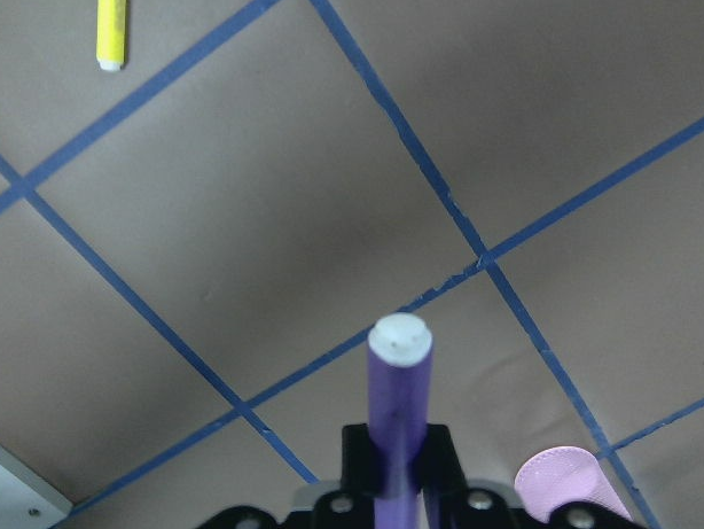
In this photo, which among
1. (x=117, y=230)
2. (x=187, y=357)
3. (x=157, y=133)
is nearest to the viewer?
(x=157, y=133)

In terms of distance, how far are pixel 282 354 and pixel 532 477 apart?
0.837 ft

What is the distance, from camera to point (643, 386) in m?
0.470

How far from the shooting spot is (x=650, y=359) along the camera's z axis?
45.8 cm

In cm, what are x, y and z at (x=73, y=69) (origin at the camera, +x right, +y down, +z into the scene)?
(-17.9, -12.5, 34.2)

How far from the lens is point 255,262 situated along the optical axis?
0.403 metres

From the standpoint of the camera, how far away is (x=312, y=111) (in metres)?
0.361

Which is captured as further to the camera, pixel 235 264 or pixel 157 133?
pixel 235 264

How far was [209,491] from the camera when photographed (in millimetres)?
491

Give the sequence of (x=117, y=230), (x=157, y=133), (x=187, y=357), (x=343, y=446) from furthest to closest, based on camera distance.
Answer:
(x=187, y=357) > (x=117, y=230) > (x=157, y=133) > (x=343, y=446)

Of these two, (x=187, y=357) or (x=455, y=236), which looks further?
(x=187, y=357)

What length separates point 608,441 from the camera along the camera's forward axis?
1.618 feet

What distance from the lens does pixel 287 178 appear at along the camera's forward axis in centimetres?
37.8

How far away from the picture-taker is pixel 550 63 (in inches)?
14.06

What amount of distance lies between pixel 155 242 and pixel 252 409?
0.541ft

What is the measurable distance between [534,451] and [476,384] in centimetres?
10.0

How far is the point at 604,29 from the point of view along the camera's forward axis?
0.350 metres

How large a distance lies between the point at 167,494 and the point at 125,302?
0.652 ft

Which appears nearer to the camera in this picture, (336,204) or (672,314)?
(336,204)

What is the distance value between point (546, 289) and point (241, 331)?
246 millimetres

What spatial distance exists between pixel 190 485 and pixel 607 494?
1.213 feet

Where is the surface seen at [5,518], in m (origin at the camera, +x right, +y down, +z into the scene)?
(-0.312, 0.228, 0.475)

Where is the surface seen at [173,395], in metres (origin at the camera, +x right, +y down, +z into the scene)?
(-0.149, 0.110, 0.446)
